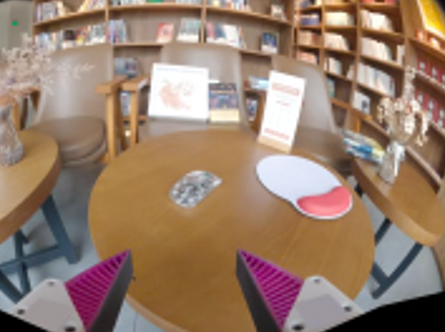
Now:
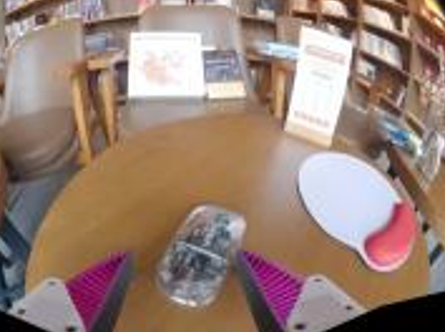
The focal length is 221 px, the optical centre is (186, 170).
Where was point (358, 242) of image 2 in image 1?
[293, 199]
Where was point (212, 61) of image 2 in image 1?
[215, 92]
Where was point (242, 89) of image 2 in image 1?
[237, 115]
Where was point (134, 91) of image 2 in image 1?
[153, 111]
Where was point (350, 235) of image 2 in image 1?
[287, 195]
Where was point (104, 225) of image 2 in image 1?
[141, 175]
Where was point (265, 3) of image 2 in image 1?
[269, 39]
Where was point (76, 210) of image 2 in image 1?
[124, 168]
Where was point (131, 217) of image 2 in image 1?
[157, 173]
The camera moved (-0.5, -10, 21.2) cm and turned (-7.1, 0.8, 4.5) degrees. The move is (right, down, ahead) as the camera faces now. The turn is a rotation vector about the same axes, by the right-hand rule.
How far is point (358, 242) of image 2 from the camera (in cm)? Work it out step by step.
Match in image 1: (293, 199)
Lens distortion: too large to triangulate
Depth ≈ 20.1 cm
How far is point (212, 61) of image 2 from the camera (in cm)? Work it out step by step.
Match in image 1: (215, 92)
Lens distortion: too large to triangulate
Depth ≈ 81.8 cm
